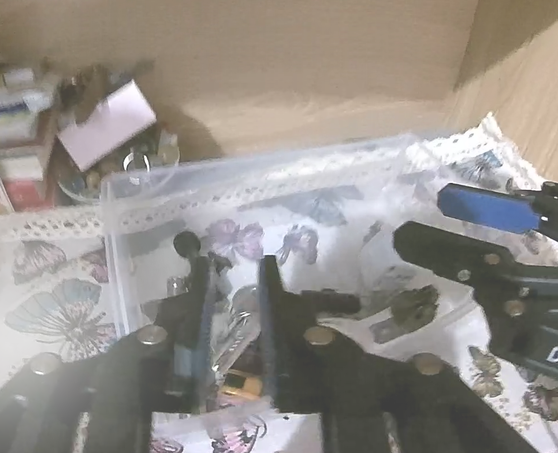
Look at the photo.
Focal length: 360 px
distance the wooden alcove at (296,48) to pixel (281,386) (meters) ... 0.330
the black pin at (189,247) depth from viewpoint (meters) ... 0.253
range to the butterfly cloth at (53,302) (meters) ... 0.203
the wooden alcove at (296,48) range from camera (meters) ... 0.325
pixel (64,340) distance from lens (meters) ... 0.190
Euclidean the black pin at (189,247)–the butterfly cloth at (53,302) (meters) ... 0.107
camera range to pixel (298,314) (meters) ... 0.097
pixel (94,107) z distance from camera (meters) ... 0.213
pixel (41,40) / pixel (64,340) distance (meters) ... 0.239
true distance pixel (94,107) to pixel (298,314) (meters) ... 0.206
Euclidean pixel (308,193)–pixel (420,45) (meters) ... 0.251
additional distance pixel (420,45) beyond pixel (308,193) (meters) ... 0.051
